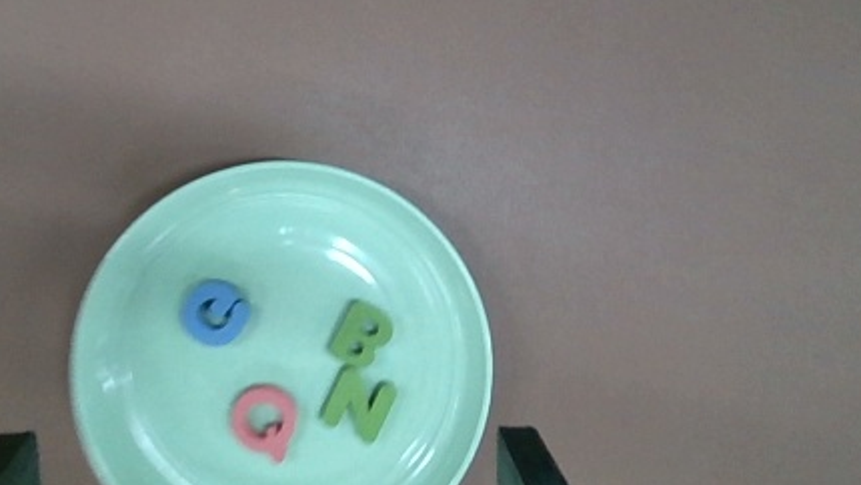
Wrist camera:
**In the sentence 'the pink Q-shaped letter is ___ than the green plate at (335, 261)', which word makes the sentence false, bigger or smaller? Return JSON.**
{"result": "bigger"}

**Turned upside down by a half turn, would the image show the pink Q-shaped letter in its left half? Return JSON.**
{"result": "no"}

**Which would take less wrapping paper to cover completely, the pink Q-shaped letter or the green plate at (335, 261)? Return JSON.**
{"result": "the pink Q-shaped letter"}

